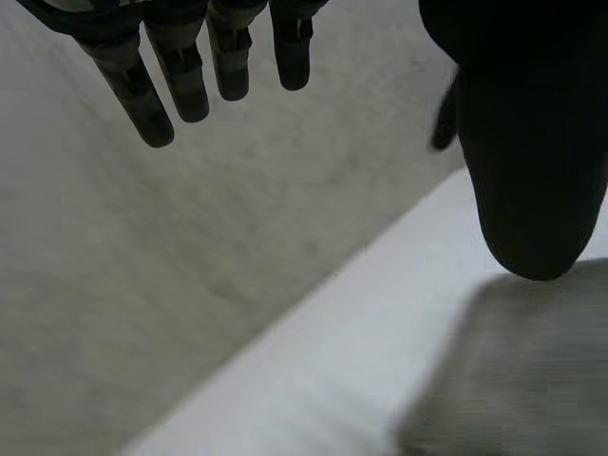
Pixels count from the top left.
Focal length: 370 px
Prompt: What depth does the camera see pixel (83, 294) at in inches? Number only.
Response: 21.8

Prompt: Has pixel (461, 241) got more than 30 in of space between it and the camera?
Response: No

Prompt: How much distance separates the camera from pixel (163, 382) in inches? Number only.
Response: 23.1

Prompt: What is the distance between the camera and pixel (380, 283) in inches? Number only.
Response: 21.9

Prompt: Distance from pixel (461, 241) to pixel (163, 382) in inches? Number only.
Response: 19.7

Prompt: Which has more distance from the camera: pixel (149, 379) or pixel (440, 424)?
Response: pixel (149, 379)

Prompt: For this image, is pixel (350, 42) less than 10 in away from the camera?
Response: No

